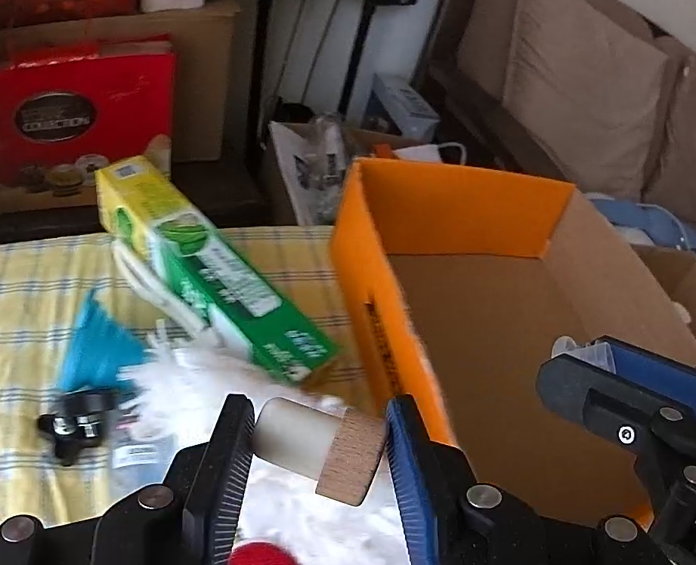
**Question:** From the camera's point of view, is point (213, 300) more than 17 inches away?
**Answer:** no

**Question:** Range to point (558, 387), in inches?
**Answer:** roughly 5 inches

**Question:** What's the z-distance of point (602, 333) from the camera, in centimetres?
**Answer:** roughly 40 centimetres

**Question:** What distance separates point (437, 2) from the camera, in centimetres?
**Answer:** roughly 100 centimetres

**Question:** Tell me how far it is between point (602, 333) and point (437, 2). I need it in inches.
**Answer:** roughly 38 inches

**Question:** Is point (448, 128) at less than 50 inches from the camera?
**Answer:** yes

